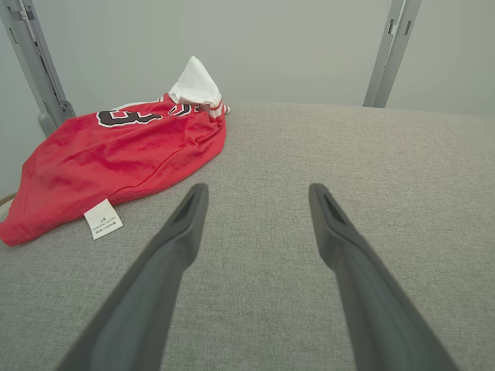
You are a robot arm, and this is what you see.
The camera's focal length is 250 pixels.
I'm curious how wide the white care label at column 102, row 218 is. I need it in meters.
0.03 m

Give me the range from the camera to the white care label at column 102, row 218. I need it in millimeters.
233 mm

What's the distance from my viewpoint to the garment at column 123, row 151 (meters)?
0.28 m

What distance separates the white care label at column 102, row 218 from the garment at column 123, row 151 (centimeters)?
8 cm

